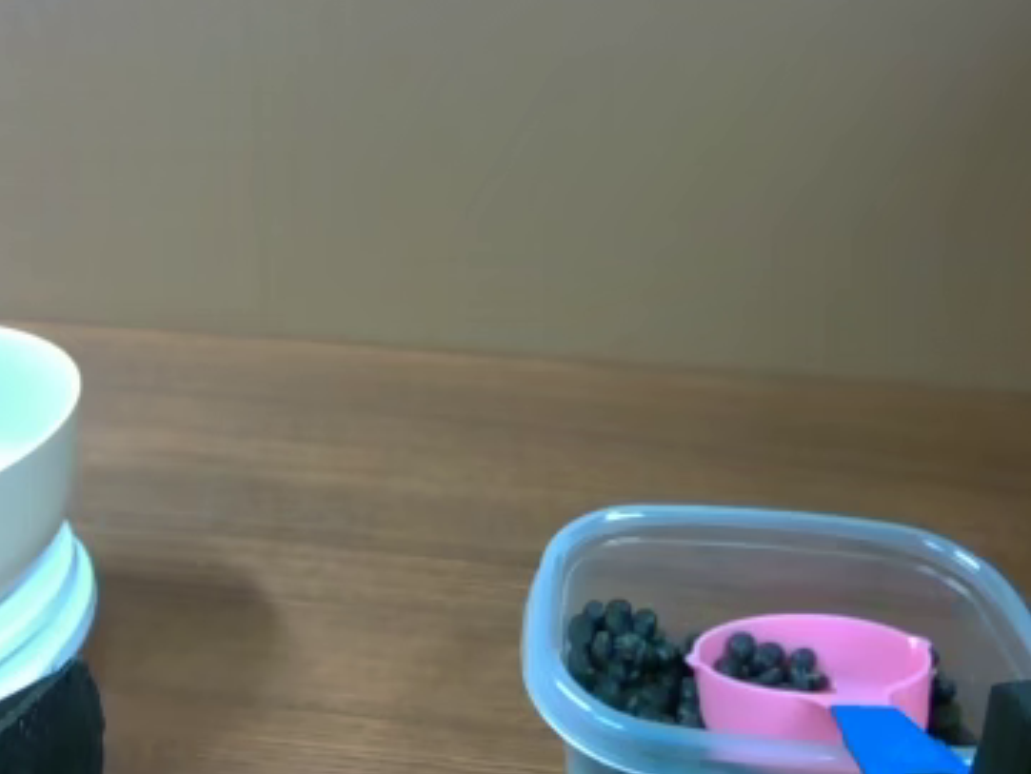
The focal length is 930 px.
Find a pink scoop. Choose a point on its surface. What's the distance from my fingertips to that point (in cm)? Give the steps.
Where the fingertips would meet: pixel (550, 723), depth ~ 9.5 cm
Pink scoop: pixel (869, 655), depth ~ 31.9 cm
Ahead = object depth - fingertip depth = 31.9 - 9.5 = 22.4 cm
Right of the fingertips ~ 11.0 cm
Down from the fingertips ~ 5.9 cm
Straight-line distance = sqrt(ahead**2 + right**2 + down**2) = sqrt(22.4**2 + 11.0**2 + 5.9**2) = 25.6 cm
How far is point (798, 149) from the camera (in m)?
0.57
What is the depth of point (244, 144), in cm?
58.9
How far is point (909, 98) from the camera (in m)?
0.55
